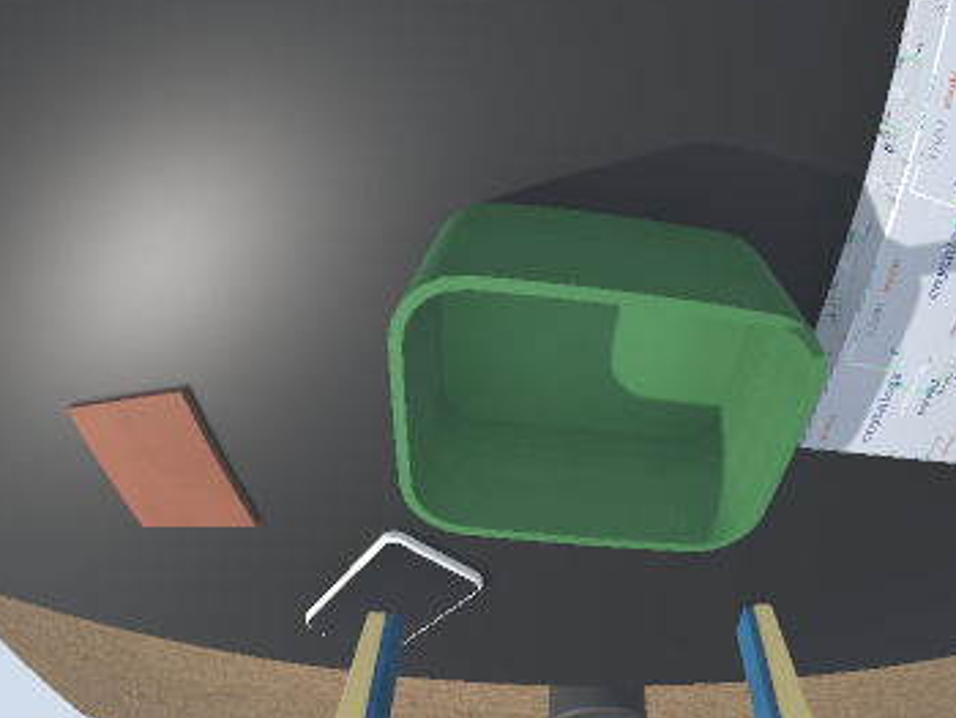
Q: Quick sanity check: is the phone @ (394, 588) closer than 0.13 metres to the end effector tips?
[A] Yes [B] No
A: [B] No
Q: Quick sanity check: is the spot at (517, 588) closer than 0.46 metres to the end effector tips?
[A] Yes [B] No
A: [A] Yes
Q: Quick sanity check: is the tile @ (162, 460) closer than 0.2 metres to the end effector tips?
[A] No [B] Yes
A: [A] No
Q: Quick sanity check: is the spot at (744, 25) closer than 0.26 metres to the end effector tips?
[A] No [B] Yes
A: [B] Yes
Q: Quick sanity check: is the bin @ (596, 380) closer than 0.1 metres to the end effector tips?
[A] Yes [B] No
A: [B] No
Q: Quick sanity check: is the spot at (105, 47) closer than 0.1 metres to the end effector tips?
[A] Yes [B] No
A: [B] No
